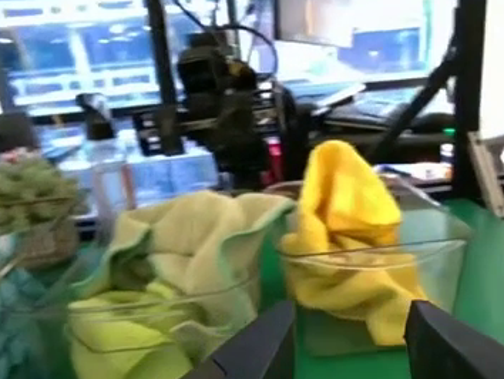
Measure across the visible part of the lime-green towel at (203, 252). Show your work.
Physical size ≈ 21.1 cm
Endpoints: (71, 358), (276, 195)
Size in the image = √((276 - 71)² + (358 - 195)²) = 262 px
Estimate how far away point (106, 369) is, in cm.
31.7
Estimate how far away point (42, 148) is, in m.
2.123
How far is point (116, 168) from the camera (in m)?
0.580
